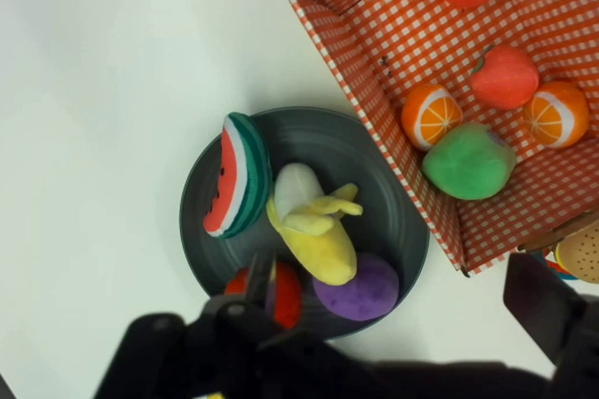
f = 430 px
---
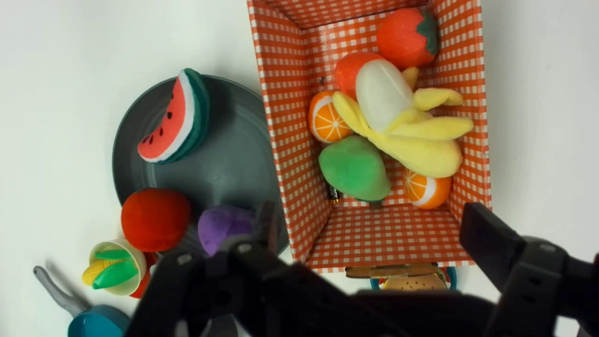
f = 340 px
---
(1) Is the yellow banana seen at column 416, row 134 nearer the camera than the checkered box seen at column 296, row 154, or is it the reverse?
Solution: The yellow banana.
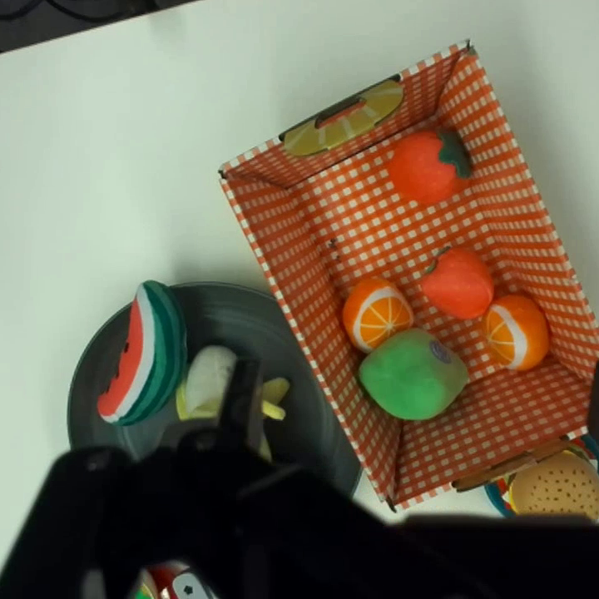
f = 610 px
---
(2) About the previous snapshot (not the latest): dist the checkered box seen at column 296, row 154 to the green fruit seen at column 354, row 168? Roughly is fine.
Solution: 0.06 m.
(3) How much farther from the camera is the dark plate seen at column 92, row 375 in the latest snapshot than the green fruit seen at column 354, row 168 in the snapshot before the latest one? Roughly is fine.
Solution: 0.18 m.
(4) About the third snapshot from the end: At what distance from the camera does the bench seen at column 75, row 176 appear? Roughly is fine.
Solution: 0.48 m.
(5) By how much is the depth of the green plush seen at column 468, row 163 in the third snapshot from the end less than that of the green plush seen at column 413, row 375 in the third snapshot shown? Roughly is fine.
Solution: 0.08 m.
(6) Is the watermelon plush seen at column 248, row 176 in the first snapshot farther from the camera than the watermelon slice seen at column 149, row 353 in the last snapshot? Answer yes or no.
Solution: No.
